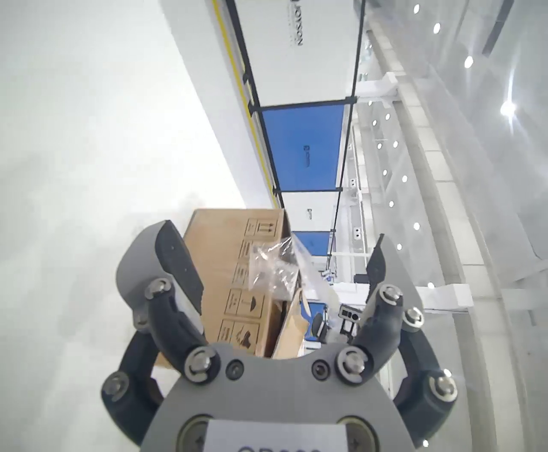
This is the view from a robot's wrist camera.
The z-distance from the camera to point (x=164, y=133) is 28 cm.
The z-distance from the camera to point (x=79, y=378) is 18 cm.
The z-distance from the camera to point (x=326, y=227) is 411 cm.
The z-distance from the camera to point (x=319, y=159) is 273 cm.
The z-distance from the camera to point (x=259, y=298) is 25 cm.
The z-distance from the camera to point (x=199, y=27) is 127 cm.
